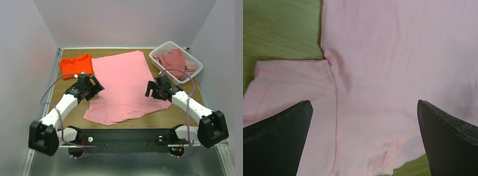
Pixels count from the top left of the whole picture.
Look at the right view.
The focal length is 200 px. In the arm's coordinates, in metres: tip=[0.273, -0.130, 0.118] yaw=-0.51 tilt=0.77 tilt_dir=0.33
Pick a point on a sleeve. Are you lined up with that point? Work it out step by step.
Sleeve: pixel (286, 91)
Going straight down, the gripper lands at: (318, 72)
Gap right in the picture ~ -0.039 m
Gap up in the picture ~ -0.017 m
Picture right, in the arm's axes = (cos(yaw), sin(yaw)) = (cos(-0.51), sin(-0.51)) = (0.873, -0.488)
Picture up, in the arm's axes = (-sin(yaw), cos(yaw)) = (0.488, 0.873)
Move = gap right * picture right + gap up * picture up = -0.039 * (0.873, -0.488) + (-0.017) * (0.488, 0.873) = (-0.042, 0.004) m
New position = tip + move = (0.273, -0.130) + (-0.042, 0.004) = (0.231, -0.126) m
Distance to move = sqrt((-0.042)**2 + 0.004**2) = 0.042 m
Lined up (within 0.02 m)? 0.042 >= 0.02, so no
